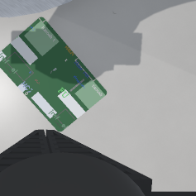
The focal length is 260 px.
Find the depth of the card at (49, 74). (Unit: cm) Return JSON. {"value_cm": 21.4}
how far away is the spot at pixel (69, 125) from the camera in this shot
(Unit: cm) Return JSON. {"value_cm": 23.1}
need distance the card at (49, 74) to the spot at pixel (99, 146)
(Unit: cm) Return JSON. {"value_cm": 7.7}
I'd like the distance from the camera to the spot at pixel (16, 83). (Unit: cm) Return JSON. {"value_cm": 20.9}
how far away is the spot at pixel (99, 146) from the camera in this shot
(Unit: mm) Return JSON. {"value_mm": 244}
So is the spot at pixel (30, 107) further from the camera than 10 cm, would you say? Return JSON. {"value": true}
